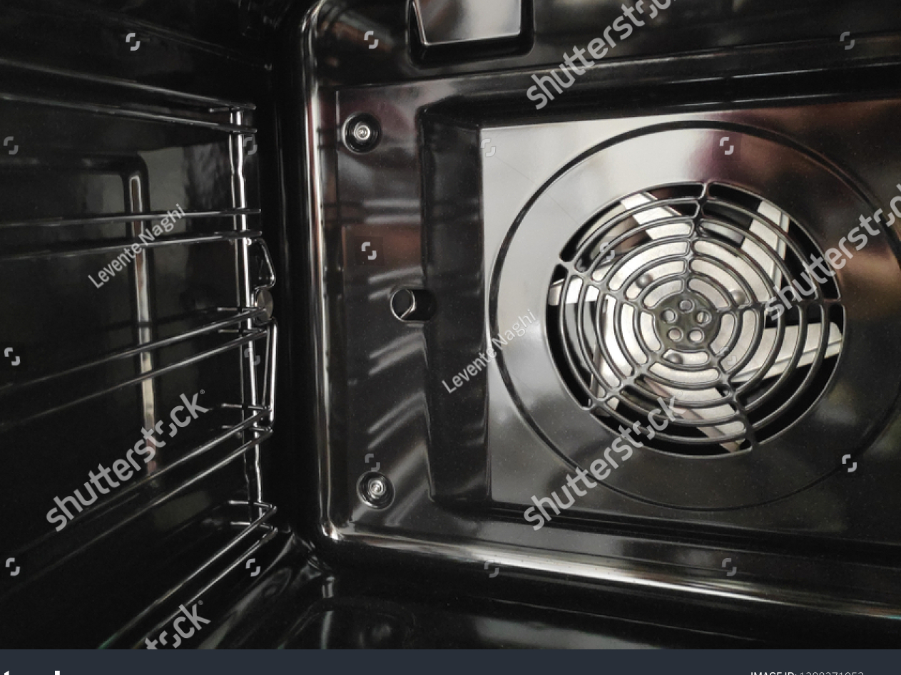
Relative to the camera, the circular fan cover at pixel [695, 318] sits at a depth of four hundred ninety millimetres.
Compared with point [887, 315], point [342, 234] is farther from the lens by ninety-six millimetres.
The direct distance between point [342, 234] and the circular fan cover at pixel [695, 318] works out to one hundred eighty-four millimetres.
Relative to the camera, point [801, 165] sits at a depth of four hundred sixty-two millimetres.
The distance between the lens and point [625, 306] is five hundred five millimetres.
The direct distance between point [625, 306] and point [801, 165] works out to one hundred three millimetres.
